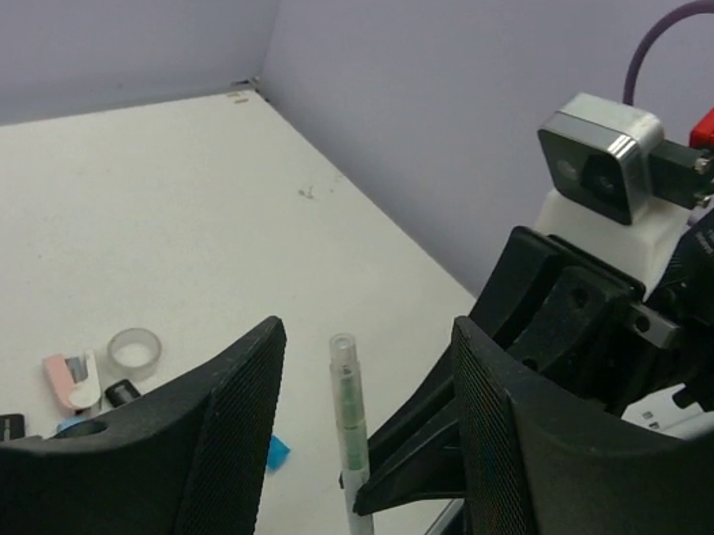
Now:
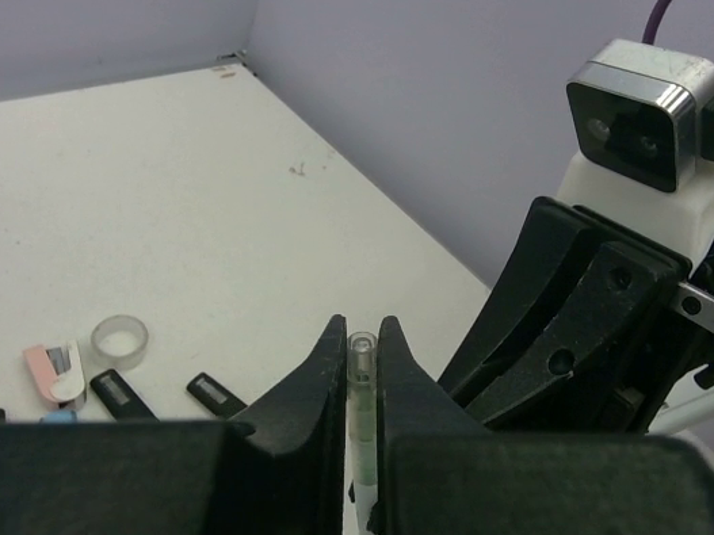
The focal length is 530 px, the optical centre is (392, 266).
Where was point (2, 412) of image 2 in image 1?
[21, 417]
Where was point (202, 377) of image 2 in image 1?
hidden
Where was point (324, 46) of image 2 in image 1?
[334, 75]
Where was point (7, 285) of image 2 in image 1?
[29, 296]
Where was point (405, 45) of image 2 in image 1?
[412, 76]
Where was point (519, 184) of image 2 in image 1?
[519, 210]
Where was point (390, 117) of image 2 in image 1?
[396, 143]
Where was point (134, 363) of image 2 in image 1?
[148, 374]
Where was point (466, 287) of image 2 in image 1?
[463, 305]
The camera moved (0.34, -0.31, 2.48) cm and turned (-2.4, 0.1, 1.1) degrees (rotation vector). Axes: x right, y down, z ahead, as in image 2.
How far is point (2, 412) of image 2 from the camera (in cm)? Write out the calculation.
Same point in image 1: (21, 417)
Lens distortion: small
With the camera's turn undone = (21, 417) rotated by (2.4, -0.1, -1.1) degrees = (27, 400)
Disparity in x = 27 - 2 = 25 px
Pixels from centre = 27 - 392 = -365 px
Depth = (focal length * move right - pixels from centre * move ahead) / disparity = (530 * 0.34 - (-365) * 2.48) / 25 = (180.2 - (-905.2)) / 25 = 1085.4 / 25 = 43.4 cm
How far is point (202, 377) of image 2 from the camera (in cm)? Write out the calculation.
Same point in image 1: hidden, so can't triangulate
Depth ≈ 50.8 cm
